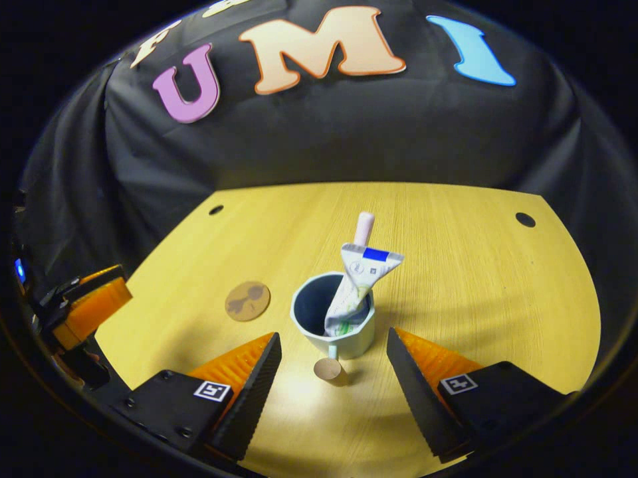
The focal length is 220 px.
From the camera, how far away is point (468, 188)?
44.1 centimetres

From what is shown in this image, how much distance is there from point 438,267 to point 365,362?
19.1 centimetres

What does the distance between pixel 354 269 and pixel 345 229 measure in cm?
26.5

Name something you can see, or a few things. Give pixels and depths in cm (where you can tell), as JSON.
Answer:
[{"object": "round brown coaster", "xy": [248, 300], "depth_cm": 31.7}, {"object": "wooden handle", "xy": [329, 370], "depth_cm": 12.9}, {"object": "crumpled white toothpaste tube", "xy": [361, 279], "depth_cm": 15.1}, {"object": "pink toothbrush", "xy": [364, 229]}, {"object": "yellow wooden desktop", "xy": [457, 265], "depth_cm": 28.0}, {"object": "pale green cup", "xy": [357, 341], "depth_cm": 16.7}]

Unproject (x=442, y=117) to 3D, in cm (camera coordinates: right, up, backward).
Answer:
(28.2, 32.8, -35.7)

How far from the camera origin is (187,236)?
20.93 inches

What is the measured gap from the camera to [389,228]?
38.7 cm

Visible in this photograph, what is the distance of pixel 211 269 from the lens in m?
0.398

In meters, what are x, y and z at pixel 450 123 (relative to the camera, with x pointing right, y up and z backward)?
(0.302, 0.315, -0.360)

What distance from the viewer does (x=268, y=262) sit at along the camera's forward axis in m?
0.382

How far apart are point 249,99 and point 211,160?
26.7 cm

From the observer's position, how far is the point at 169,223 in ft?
2.416

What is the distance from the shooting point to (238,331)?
0.274 m

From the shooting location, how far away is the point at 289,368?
0.716 feet

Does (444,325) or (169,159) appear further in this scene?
(169,159)

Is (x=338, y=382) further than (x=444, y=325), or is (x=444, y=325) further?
(x=444, y=325)

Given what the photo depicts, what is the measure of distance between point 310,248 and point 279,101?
0.441m

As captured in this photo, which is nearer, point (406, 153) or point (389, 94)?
point (389, 94)
